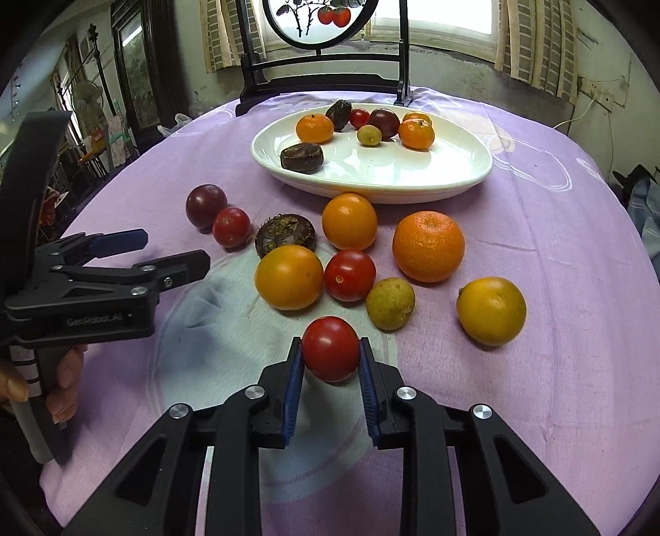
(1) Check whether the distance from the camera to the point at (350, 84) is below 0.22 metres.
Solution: no
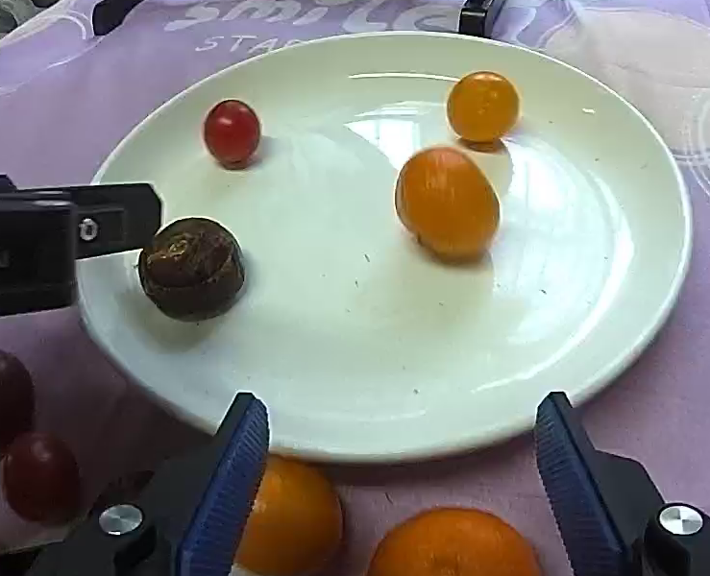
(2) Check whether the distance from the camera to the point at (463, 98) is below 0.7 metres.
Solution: yes
